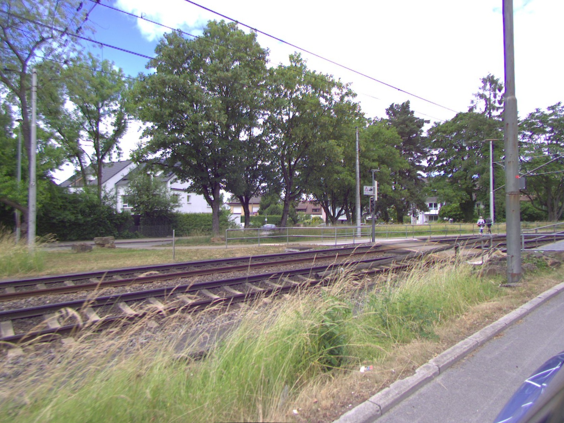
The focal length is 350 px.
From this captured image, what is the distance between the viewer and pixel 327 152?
2456 cm

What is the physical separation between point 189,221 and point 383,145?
2427cm

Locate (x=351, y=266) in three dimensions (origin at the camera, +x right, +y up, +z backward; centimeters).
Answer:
(239, -183, -1230)

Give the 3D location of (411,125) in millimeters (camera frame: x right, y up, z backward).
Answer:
(17624, 11357, -49435)

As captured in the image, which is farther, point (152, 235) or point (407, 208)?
point (407, 208)

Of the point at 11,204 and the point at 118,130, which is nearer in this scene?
the point at 11,204

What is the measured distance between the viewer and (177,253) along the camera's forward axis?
15.2m

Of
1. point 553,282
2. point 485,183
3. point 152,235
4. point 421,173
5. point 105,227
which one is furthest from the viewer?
point 421,173

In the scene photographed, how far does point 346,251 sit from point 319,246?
1941 millimetres

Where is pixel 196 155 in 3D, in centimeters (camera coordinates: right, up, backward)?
(-508, 320, -2035)

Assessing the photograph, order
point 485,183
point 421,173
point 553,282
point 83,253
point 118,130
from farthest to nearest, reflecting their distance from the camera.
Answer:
1. point 421,173
2. point 485,183
3. point 118,130
4. point 83,253
5. point 553,282

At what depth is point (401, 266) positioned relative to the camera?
11844 mm

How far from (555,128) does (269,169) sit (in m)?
42.7

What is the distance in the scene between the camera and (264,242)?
21172 mm

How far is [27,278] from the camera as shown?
9767 millimetres

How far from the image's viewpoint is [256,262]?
463 inches

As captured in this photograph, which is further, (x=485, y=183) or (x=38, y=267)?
(x=485, y=183)

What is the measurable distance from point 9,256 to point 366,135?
97.8ft

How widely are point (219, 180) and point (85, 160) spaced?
2193cm

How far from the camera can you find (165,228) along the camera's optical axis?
37.2 meters

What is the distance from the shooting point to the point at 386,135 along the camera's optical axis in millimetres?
40108

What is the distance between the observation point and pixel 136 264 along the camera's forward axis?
12.5m

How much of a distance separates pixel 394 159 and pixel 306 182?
60.7ft
